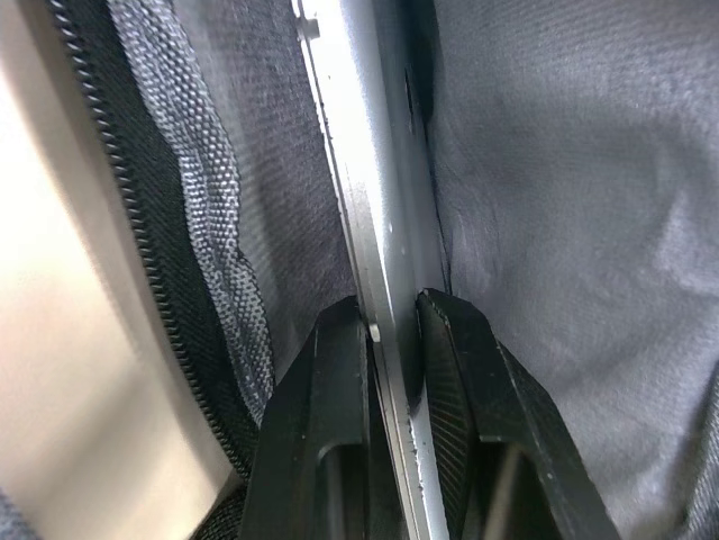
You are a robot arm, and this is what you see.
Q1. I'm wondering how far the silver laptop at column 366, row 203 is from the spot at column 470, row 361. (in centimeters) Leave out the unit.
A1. 3.0

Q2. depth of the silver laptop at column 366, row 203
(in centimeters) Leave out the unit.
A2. 7.3

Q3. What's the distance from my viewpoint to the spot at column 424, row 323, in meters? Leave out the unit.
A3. 0.091

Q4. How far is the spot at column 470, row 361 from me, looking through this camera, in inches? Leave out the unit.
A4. 2.7

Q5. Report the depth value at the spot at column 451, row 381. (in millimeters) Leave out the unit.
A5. 70

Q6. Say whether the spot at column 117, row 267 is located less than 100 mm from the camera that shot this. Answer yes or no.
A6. yes

